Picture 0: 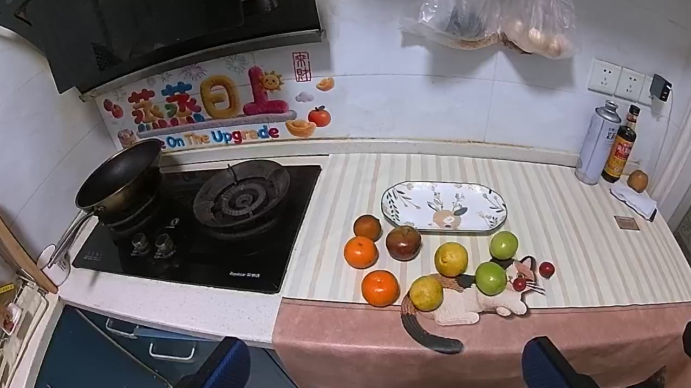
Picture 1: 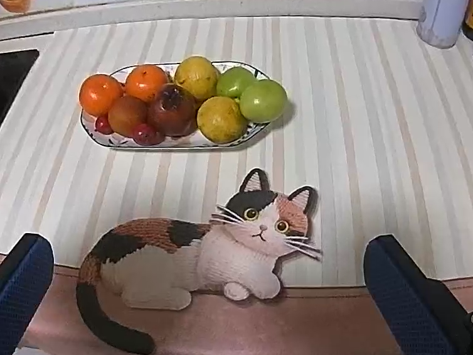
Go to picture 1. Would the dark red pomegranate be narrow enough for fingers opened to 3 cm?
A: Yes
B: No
B
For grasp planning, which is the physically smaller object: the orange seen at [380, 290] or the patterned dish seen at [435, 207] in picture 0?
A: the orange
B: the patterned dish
A
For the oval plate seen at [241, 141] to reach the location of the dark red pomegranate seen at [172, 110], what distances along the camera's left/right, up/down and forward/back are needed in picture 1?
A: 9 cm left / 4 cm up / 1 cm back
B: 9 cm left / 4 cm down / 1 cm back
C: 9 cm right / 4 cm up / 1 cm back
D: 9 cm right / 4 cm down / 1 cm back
A
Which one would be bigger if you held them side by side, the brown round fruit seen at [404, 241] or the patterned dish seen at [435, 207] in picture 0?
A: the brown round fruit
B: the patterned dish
B
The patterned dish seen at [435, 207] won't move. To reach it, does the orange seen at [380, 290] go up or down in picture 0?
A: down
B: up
B
